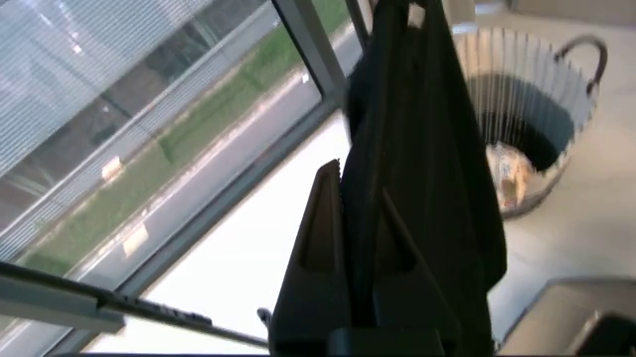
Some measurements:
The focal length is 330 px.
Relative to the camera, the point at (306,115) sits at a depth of 150 cm.
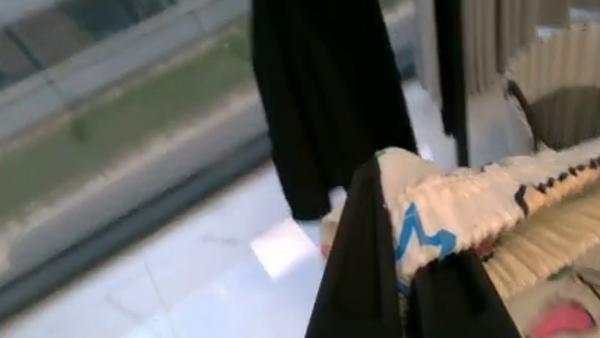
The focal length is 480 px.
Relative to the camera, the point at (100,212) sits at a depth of 147 cm.
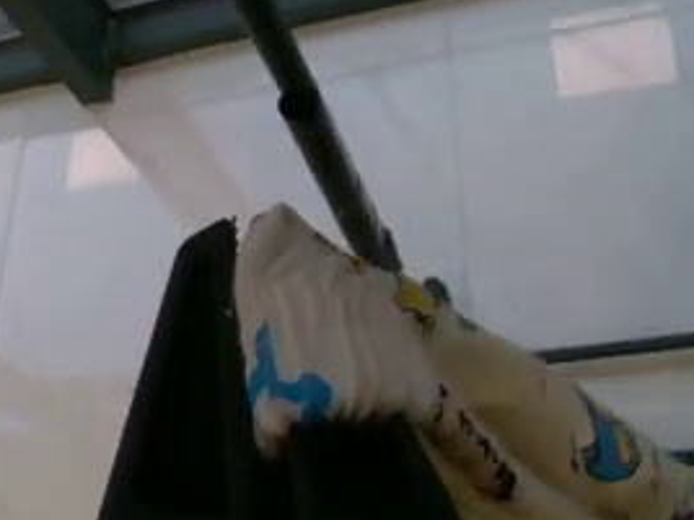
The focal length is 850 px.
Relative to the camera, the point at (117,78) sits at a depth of 153 cm.
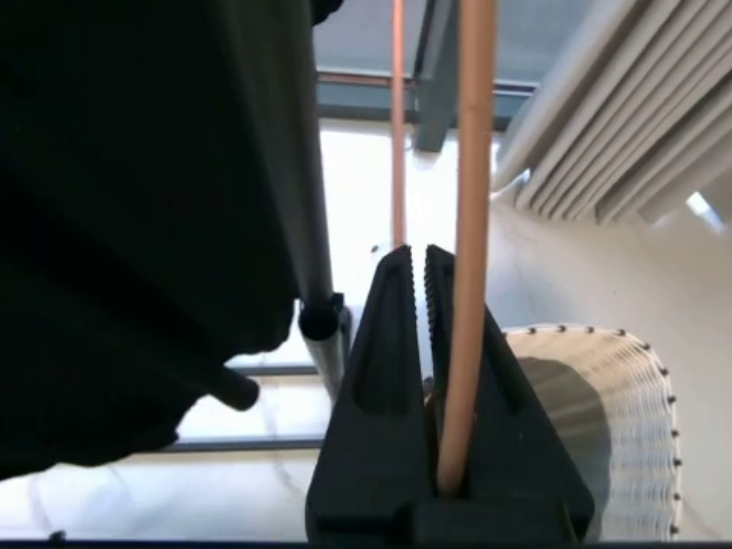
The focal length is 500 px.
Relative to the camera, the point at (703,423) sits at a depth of 115 cm.
